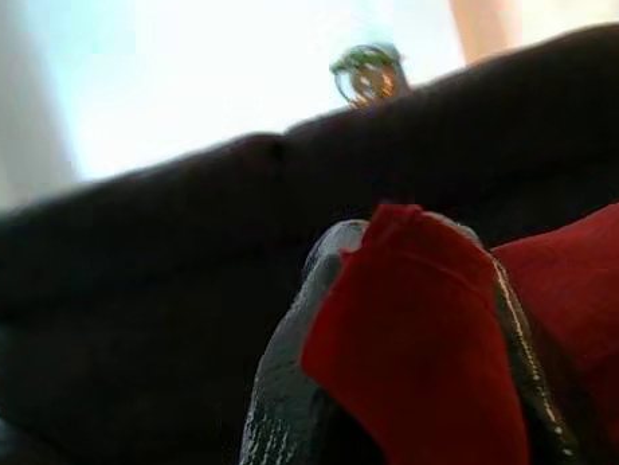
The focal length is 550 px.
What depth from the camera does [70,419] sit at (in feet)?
2.989

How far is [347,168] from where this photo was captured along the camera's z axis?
0.864 meters

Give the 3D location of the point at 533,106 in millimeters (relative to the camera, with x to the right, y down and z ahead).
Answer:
(351, -196, 815)

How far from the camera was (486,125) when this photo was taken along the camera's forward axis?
32.46 inches

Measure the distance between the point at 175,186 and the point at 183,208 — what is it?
0.041m

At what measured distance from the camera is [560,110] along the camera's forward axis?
0.812m

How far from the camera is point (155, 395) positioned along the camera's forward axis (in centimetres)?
89.3

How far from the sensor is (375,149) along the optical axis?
0.854 metres

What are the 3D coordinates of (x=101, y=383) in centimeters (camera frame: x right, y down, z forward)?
(-32.7, 23.8, 90.7)

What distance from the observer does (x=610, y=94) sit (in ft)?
2.640

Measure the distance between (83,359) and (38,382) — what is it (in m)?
0.084

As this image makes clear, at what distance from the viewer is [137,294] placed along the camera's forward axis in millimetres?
918

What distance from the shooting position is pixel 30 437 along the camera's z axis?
0.912 m

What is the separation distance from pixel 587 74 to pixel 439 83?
230 millimetres

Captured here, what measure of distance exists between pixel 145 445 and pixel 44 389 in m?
0.190

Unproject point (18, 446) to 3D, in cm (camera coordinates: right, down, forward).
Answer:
(-44.7, 32.9, 89.8)

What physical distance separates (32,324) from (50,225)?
6.55 inches

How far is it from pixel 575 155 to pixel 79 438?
900 mm
